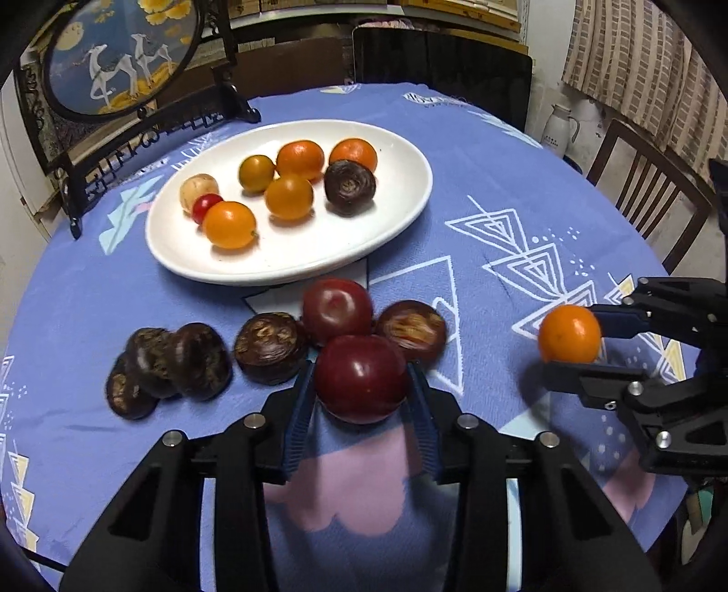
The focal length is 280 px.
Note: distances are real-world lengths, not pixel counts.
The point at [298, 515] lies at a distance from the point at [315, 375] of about 72 millimetres.
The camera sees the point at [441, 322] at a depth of 143 millimetres.
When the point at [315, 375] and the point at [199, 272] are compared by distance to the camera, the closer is the point at [315, 375].
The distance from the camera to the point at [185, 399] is 132 millimetres.
